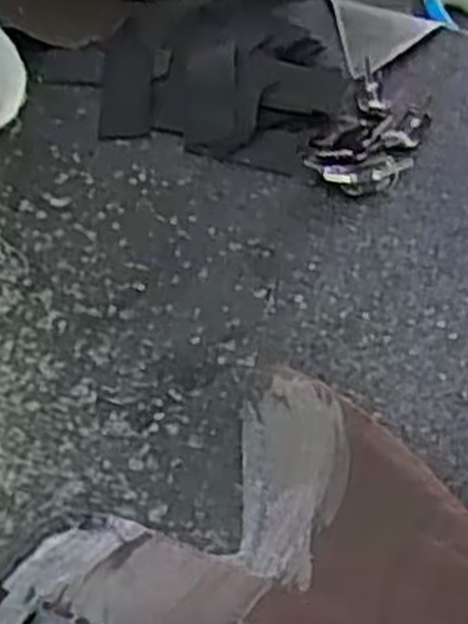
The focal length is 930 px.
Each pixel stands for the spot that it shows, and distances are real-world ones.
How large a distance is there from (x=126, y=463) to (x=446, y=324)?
0.120m

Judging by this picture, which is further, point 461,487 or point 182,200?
point 182,200

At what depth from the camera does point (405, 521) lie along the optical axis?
267mm

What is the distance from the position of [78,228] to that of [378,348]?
0.118 m

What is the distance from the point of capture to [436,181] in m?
0.361

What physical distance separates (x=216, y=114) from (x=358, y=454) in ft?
0.521

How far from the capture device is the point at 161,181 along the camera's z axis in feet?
1.181

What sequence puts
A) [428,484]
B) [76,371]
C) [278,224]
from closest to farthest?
[428,484] < [76,371] < [278,224]

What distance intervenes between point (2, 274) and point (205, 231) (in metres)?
0.074

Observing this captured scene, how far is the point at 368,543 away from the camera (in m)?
0.265

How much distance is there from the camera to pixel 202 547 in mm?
270

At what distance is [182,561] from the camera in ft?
0.863

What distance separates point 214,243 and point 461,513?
0.134 m

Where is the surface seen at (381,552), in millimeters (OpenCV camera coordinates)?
(42, 69, 262)

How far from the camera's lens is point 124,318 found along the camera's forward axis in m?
0.322

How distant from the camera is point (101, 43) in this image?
41.2 cm

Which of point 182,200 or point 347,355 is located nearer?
point 347,355

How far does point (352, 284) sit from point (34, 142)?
13.8cm

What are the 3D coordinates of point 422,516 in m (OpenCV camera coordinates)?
(0.055, 0.060, 0.268)

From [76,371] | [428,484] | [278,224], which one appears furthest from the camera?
[278,224]

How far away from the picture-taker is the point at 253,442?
289 millimetres

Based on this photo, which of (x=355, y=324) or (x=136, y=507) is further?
(x=355, y=324)

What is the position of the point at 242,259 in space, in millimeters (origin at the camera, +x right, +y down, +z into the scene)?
(4, -19, 338)
